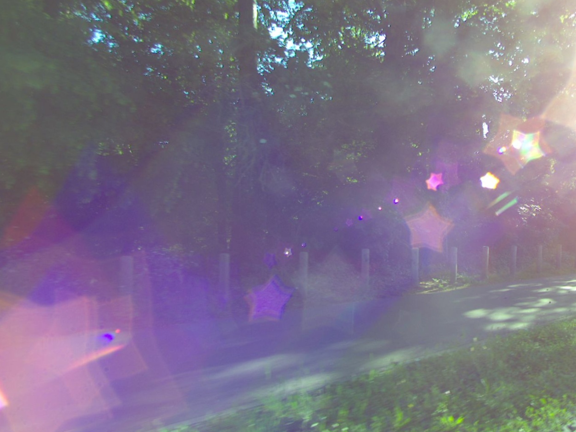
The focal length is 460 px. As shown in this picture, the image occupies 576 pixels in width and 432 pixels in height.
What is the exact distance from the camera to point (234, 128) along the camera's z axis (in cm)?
845

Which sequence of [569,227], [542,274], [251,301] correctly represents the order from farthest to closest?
[569,227], [542,274], [251,301]

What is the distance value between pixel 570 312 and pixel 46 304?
28.5 feet

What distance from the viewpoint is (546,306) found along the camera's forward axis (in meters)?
8.34

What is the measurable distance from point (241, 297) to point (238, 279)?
2.22 metres

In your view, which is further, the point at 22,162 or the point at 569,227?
the point at 569,227

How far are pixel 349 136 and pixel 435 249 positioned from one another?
479 centimetres

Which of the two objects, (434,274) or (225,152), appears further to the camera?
(434,274)

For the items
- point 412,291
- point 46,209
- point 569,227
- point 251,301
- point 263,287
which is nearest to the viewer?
point 251,301

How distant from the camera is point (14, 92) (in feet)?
18.1

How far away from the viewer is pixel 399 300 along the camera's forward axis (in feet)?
28.0

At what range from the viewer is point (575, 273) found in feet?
46.6

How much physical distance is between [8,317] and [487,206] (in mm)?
15609

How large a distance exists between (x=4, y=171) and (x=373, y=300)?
20.1 feet

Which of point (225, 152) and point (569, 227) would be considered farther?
point (569, 227)

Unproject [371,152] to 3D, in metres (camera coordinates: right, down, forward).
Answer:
(2.49, -1.80, 13.37)

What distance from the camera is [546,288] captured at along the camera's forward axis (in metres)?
10.6

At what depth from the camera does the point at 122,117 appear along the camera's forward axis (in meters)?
8.86

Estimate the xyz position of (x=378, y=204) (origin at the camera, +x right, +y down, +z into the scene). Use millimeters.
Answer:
(2204, -261, 10957)

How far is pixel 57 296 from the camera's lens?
23.7 ft

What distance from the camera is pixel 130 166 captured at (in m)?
9.10

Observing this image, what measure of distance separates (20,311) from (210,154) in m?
7.67

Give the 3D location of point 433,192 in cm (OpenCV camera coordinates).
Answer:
(478, -74, 1468)
